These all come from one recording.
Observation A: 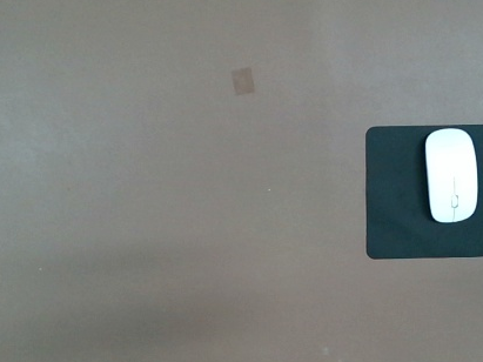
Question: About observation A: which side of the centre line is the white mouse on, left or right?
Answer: Right

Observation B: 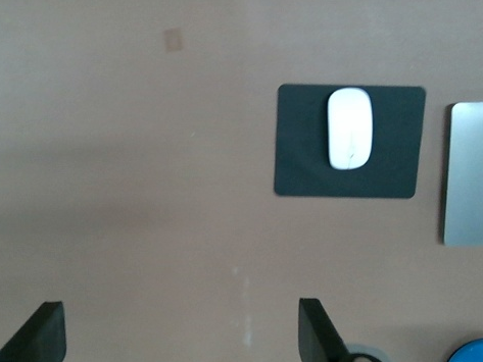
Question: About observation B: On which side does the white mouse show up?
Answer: Right

